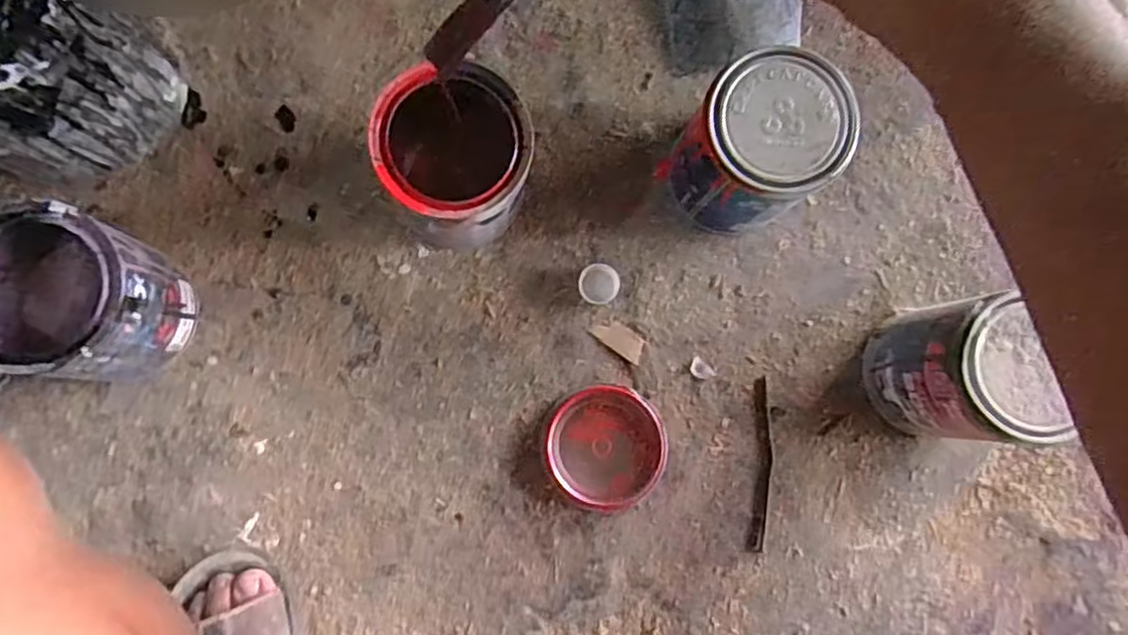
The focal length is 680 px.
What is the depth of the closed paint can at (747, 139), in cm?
53.5
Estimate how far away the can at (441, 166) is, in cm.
52.0
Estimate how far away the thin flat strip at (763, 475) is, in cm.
57.7
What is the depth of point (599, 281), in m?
0.58
